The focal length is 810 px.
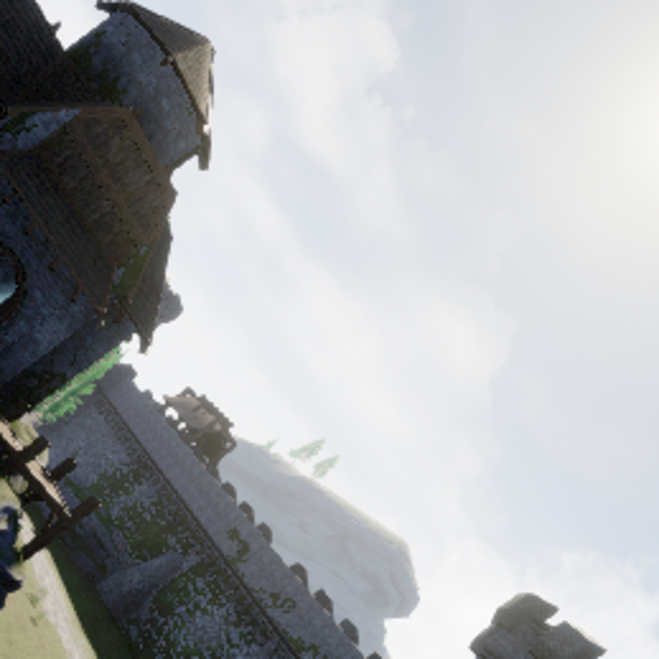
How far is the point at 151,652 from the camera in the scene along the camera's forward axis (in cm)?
4360

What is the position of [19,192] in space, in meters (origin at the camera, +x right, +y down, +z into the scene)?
(-9.13, -4.02, 23.66)

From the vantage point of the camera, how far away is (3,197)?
76.7 ft

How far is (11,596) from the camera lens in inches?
1030

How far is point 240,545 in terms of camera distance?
47336 millimetres

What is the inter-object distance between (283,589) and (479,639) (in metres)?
13.1

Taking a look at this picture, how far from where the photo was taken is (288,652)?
40025 millimetres

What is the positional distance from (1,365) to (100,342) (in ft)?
17.4

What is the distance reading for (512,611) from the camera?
33.8m

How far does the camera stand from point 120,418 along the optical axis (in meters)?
63.8

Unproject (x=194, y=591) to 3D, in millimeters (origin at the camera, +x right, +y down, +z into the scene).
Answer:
(-7972, 15555, 46303)

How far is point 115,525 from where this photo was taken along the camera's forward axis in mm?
50208

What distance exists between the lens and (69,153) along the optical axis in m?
25.0

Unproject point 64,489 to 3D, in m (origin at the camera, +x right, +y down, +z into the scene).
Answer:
(-16.96, 10.10, 49.40)
